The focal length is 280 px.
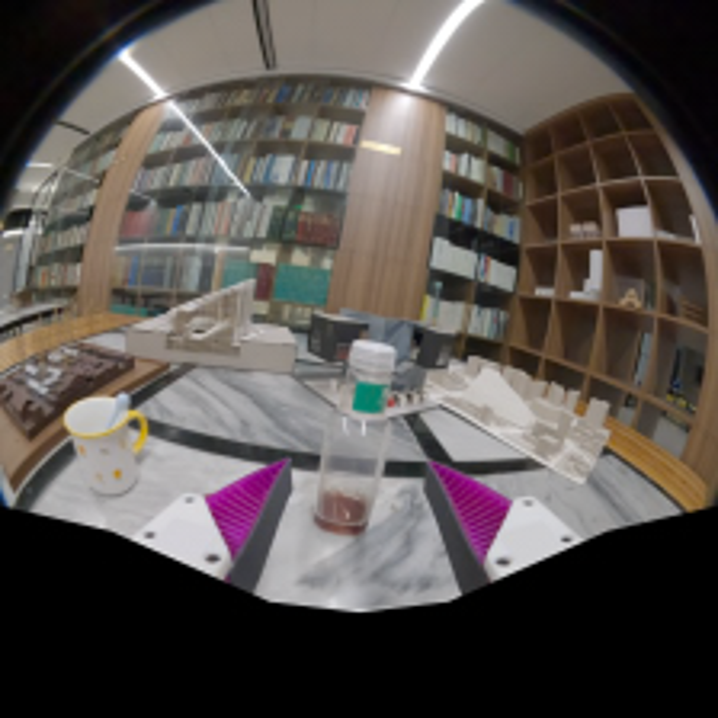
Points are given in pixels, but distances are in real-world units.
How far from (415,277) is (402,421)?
1778mm

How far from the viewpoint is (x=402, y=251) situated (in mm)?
2092

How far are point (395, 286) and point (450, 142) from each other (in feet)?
5.67

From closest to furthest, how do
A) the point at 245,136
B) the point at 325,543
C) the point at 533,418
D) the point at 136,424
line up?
the point at 325,543
the point at 136,424
the point at 533,418
the point at 245,136

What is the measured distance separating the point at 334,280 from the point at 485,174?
1819 mm

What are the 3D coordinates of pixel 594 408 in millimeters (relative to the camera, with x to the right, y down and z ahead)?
(804, 173, 684)

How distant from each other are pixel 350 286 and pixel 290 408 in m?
1.66

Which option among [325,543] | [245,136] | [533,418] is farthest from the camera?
[245,136]

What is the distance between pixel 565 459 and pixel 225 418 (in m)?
0.72

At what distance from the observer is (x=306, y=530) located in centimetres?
26.0

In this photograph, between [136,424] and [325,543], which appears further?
[136,424]

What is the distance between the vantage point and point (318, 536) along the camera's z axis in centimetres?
25.3

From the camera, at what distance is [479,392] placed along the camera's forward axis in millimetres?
784

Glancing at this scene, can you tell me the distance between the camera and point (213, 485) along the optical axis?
28.8cm

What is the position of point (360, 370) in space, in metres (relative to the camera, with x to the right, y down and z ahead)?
(0.001, 0.010, 0.237)

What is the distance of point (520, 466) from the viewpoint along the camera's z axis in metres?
0.45

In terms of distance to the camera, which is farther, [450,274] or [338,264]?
[450,274]

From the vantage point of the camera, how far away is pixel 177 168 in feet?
5.45

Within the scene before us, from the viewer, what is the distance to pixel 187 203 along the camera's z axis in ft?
5.92

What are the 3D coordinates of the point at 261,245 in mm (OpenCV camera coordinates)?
(-776, -894, 1998)

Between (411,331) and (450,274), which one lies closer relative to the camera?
(411,331)

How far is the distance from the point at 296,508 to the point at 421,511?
158 millimetres

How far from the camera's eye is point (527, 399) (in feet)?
2.88
